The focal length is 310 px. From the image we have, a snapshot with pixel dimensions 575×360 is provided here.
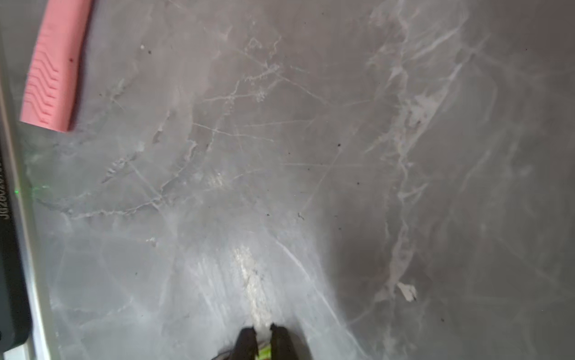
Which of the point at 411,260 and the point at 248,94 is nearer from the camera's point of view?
the point at 411,260

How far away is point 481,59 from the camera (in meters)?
0.129

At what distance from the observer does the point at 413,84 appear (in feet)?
0.442

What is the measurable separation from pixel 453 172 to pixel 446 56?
0.147ft

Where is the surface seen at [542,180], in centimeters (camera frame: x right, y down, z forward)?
(9.3, 0.0, 12.2)

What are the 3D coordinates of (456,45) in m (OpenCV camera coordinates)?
(0.069, -0.052, 0.131)

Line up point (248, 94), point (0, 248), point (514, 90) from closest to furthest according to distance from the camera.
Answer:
point (514, 90) < point (248, 94) < point (0, 248)

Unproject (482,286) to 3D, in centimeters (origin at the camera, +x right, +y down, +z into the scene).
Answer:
(7.3, 3.7, 12.5)

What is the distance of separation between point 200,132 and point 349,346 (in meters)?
0.118

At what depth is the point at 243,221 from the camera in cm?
15.1

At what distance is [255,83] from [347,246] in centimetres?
8.6

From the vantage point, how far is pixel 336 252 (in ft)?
0.457

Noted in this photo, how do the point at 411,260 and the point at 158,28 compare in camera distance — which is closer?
the point at 411,260

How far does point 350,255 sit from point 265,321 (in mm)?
50

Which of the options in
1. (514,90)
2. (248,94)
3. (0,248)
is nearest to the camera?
(514,90)

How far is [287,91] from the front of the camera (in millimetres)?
149

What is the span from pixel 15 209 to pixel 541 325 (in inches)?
11.26

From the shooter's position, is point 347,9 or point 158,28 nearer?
point 347,9

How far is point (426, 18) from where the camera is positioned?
13.5cm

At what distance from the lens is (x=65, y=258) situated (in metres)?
0.181

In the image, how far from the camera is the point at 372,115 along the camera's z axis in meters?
0.138

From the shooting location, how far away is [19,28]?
0.672 ft
